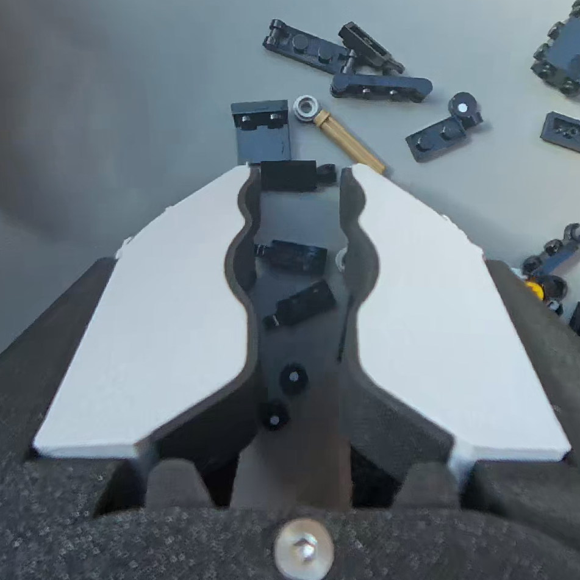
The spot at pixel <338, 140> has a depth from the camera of 13.7 centimetres.
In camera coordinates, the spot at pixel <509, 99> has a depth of 14.0 centimetres.
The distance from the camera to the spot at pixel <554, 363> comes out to 7.6 centimetres.
